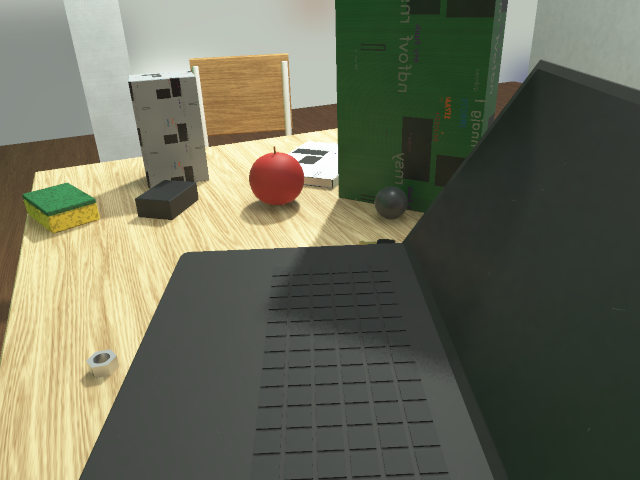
Q: Where along the depth axis is the box at (169, 126), counting from the camera? No need to be exact.
A: About 29 inches from the camera.
Q: How far does the point at (129, 378) lie from the point of view of this shot? No need to be exact.
A: That's 15 inches.
Q: Would the ball at (391, 202) be more than 51 inches from the camera in this shot?
A: no
Q: Looking at this photo, what's the depth of the point at (386, 475)? No need to be exact.
A: Looks like 11 inches.
